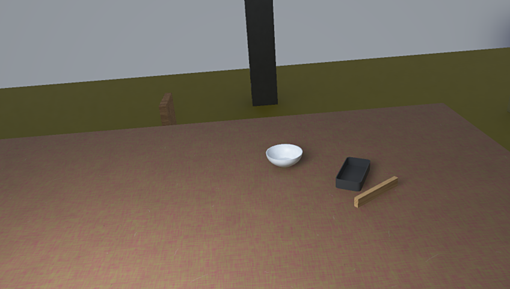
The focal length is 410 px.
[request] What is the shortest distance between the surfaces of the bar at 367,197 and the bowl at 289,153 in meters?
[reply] Around 0.194 metres
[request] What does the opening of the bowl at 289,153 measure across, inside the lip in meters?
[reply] Around 0.087 metres
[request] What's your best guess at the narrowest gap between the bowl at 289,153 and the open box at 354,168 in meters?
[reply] Around 0.102 metres
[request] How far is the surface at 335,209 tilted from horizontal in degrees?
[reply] Around 0°
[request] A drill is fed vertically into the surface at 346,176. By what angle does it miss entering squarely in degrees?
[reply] Around 1°
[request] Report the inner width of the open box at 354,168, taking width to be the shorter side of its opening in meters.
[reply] Around 0.053 metres
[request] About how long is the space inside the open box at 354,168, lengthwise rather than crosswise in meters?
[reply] Around 0.109 metres
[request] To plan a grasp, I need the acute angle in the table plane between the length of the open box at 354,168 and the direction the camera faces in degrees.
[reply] Around 27°
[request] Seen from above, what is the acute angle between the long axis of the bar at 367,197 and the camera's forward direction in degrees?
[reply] Around 56°
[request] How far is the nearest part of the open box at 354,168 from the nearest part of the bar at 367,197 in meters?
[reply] Around 0.030 metres
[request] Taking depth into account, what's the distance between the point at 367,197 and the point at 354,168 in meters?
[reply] Around 0.143 metres
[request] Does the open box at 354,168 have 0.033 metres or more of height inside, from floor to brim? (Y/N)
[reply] N
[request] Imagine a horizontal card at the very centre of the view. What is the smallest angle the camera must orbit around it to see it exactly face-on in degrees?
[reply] Around 65°
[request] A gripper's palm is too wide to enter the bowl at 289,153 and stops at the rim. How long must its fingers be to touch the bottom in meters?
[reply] Around 0.029 metres
